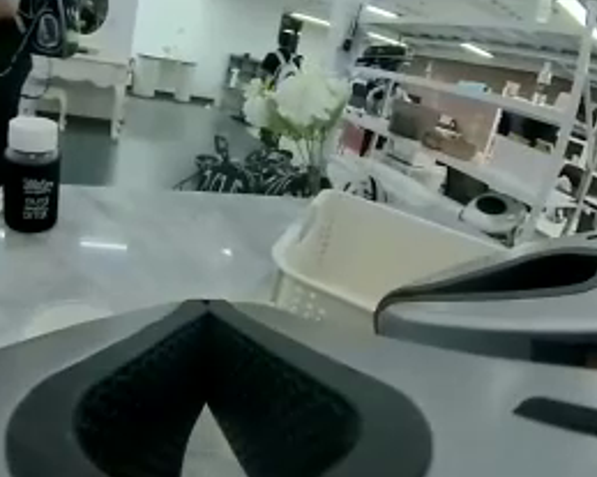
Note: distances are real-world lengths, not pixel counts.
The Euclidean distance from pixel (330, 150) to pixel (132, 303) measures 10.3ft.
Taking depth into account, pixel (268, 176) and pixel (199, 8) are 12.2ft apart.
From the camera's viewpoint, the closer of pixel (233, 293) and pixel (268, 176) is pixel (233, 293).
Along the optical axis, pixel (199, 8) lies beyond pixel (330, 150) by 3.5ft.
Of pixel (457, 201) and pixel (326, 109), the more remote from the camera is pixel (457, 201).
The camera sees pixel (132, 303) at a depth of 1.3ft.
